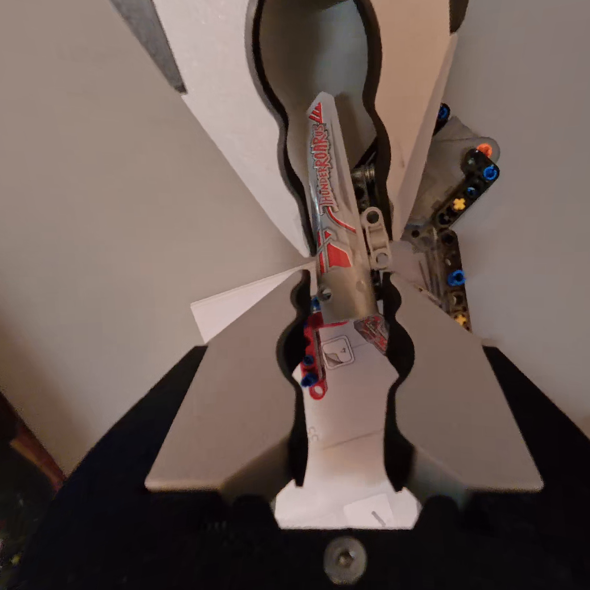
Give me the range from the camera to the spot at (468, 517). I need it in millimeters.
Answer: Somewhere near 59 mm.
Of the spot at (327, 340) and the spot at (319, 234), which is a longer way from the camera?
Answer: The spot at (327, 340) sits farther back.
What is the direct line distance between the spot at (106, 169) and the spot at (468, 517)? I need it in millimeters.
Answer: Somewhere around 212 mm.
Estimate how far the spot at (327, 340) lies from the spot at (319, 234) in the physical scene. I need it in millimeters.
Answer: Close to 71 mm.
